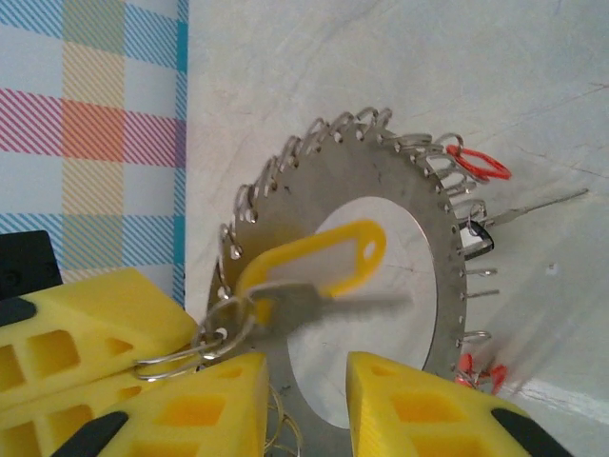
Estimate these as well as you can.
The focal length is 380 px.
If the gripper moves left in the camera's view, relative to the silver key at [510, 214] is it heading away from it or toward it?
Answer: away from it
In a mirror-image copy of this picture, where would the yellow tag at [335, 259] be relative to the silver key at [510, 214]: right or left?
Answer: right
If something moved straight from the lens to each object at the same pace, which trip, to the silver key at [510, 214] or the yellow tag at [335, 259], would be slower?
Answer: the silver key
